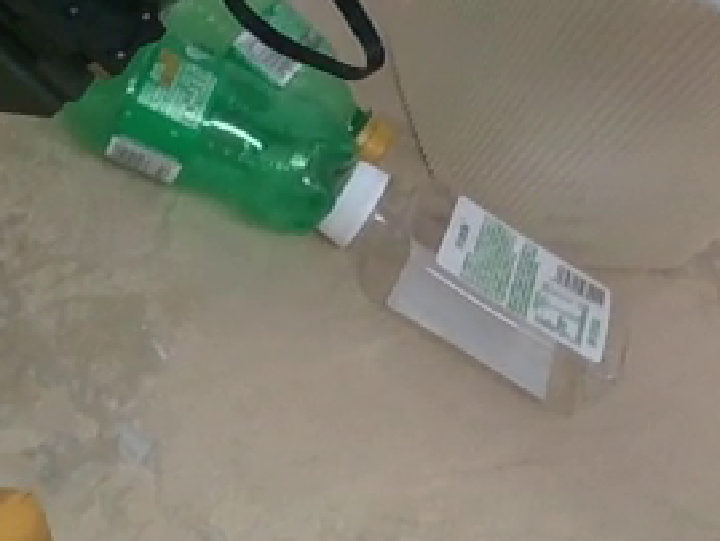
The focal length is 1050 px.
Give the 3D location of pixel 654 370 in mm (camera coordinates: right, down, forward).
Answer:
(161, 54, 568)

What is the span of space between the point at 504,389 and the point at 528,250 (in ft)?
0.224

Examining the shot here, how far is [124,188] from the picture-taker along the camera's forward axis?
18.64 inches

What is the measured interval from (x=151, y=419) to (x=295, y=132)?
138mm

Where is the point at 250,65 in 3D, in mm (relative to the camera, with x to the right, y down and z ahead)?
(-51, -97, 490)

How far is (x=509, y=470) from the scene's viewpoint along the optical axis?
48.3 cm

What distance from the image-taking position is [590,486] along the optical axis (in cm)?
49.9

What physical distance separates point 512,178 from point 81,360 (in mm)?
234

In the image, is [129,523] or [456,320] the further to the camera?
[456,320]

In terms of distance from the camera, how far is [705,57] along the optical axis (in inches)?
17.58

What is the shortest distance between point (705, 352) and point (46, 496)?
37.7 centimetres

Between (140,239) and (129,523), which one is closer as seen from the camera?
(129,523)

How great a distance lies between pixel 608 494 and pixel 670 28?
8.67 inches

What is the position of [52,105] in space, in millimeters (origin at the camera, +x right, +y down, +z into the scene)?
(-114, -62, 393)

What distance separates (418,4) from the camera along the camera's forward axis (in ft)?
1.814

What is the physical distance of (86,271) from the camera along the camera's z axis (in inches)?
17.33

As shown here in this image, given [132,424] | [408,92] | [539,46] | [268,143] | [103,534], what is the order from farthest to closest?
1. [408,92]
2. [539,46]
3. [268,143]
4. [132,424]
5. [103,534]

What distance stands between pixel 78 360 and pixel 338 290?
0.129 m

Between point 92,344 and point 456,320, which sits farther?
point 456,320

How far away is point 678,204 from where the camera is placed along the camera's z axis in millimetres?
543

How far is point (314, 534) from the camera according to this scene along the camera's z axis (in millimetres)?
421

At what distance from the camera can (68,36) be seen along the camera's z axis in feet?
1.196

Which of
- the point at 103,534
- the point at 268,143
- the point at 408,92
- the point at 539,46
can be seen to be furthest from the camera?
the point at 408,92
